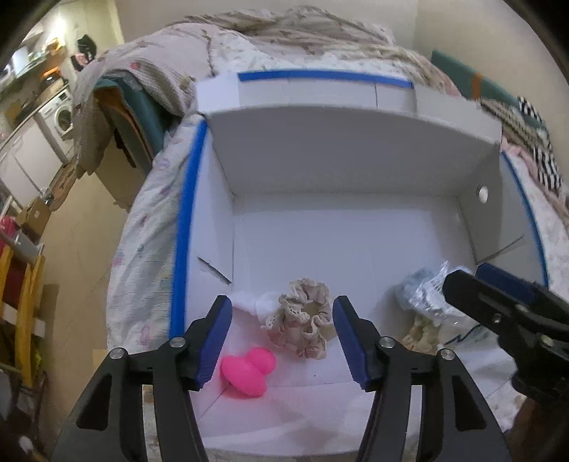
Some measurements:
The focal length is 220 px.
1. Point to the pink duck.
[249, 371]
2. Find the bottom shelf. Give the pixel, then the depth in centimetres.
I can't spot any bottom shelf.
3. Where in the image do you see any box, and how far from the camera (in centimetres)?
[356, 160], 20.1 cm
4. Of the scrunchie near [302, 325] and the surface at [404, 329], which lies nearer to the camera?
The nearer one is the scrunchie near [302, 325].
